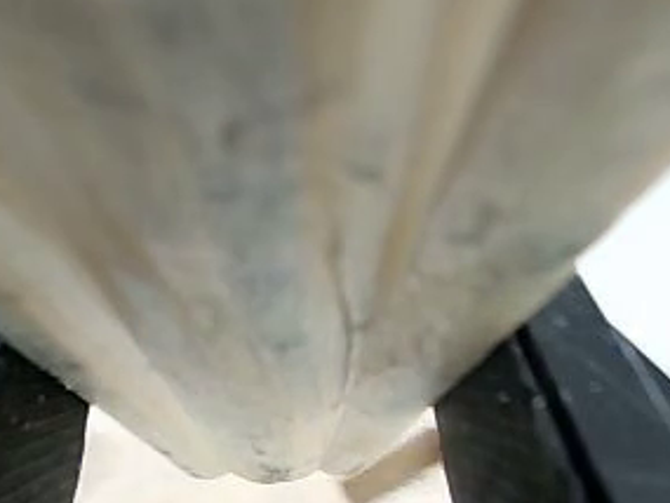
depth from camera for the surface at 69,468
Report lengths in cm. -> 7.8 cm
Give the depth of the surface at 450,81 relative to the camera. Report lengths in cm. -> 4.4 cm
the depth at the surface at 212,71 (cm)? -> 4.1 cm
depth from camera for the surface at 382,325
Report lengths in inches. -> 2.5 in
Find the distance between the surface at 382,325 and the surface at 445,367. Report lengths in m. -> 0.012 m
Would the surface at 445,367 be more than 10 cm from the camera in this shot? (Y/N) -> N
